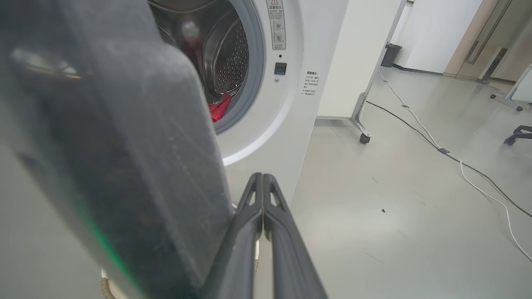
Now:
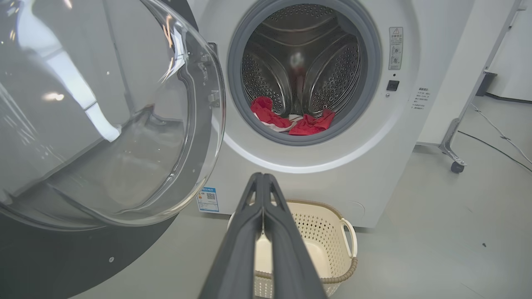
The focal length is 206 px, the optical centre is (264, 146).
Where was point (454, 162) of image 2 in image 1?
[362, 134]
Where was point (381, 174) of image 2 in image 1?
[282, 163]
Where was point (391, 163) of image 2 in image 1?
[290, 152]
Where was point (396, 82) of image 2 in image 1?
[284, 64]
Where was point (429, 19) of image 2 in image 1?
out of view
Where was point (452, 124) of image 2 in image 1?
[360, 98]
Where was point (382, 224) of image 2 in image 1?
[294, 204]
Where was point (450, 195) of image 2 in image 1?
[356, 166]
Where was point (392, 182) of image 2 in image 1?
[294, 169]
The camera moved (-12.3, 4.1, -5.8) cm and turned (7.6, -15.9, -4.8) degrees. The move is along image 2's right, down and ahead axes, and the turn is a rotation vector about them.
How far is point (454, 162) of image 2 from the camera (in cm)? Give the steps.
In image 1: (362, 134)
Lens distortion: too large to triangulate
Estimated depth ≈ 91.9 cm
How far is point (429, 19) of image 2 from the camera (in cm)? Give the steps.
In image 1: out of view, so can't triangulate
Estimated depth ≈ 32.9 cm
